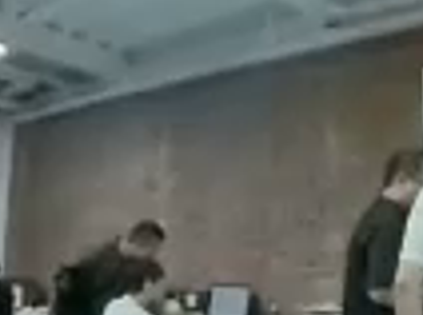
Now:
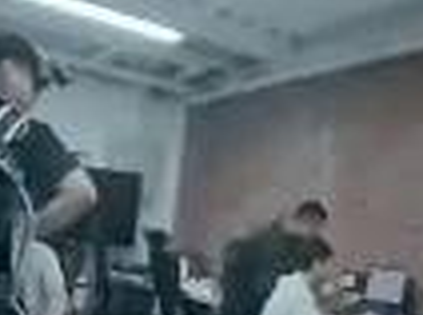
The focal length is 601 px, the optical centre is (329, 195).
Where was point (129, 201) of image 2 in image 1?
out of view
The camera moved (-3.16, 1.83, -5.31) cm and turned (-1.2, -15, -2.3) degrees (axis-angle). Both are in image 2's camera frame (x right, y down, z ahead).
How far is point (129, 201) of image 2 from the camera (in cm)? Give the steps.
Same point in image 1: out of view, so can't triangulate
Depth by eye: about 556.0 cm
